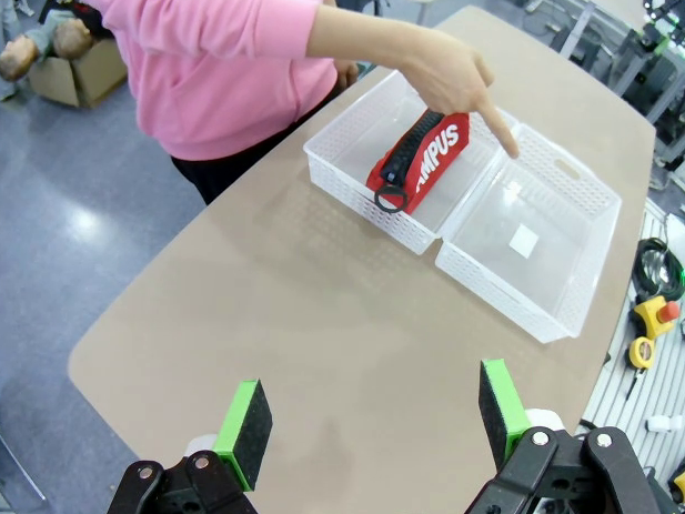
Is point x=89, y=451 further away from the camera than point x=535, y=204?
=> yes
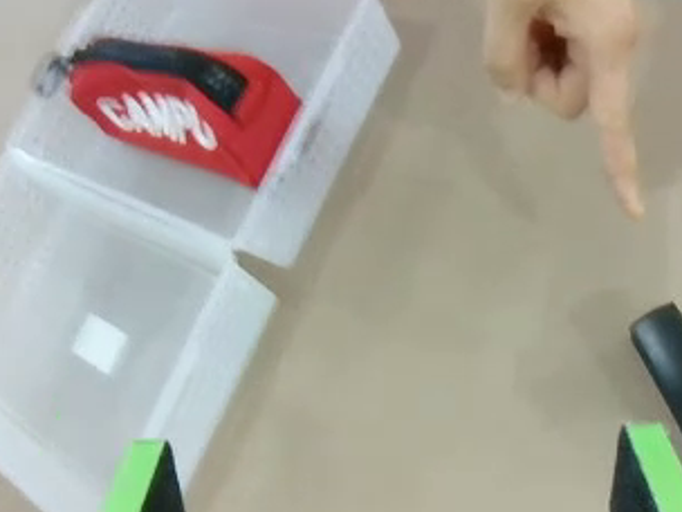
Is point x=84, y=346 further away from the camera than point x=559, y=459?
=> yes
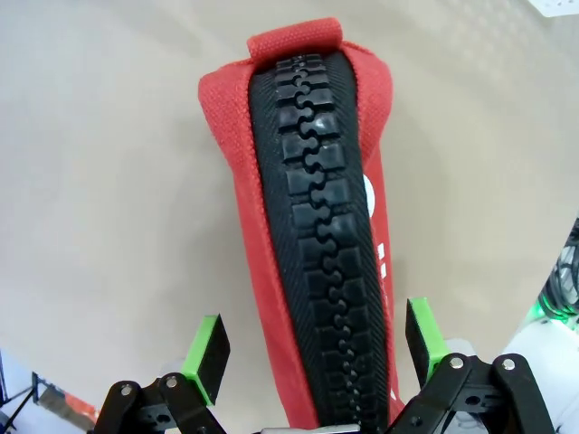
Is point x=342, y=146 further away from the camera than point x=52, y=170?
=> no
